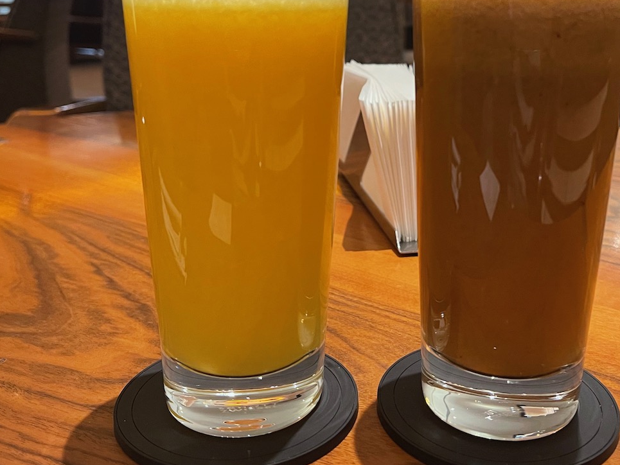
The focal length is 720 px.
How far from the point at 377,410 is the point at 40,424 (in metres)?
0.16

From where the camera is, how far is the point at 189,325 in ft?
1.11

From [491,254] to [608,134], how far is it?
0.24 ft

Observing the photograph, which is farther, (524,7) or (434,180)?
(434,180)

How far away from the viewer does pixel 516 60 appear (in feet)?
0.93

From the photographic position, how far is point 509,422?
1.06ft

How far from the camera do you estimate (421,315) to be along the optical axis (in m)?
0.36

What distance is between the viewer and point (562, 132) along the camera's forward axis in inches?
11.6

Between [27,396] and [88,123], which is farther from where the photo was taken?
[88,123]

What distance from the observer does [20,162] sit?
33.8 inches

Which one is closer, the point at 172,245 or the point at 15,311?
the point at 172,245

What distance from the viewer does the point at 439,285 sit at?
0.34 meters

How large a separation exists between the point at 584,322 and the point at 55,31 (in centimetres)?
257

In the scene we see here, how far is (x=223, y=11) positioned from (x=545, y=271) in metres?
0.18

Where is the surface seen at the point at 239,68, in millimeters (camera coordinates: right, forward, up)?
(-29, 292, 67)

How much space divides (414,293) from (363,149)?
0.71ft

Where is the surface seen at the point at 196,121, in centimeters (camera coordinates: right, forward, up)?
(-5, 30, 5)

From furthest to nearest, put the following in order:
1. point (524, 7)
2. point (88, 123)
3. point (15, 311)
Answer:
point (88, 123), point (15, 311), point (524, 7)

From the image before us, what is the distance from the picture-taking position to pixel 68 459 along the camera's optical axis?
1.07 feet

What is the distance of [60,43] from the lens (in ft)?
8.69

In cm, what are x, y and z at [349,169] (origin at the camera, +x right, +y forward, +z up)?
(4, 73, 7)

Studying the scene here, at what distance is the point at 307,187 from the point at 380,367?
0.42 feet

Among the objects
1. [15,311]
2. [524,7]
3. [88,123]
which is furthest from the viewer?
[88,123]
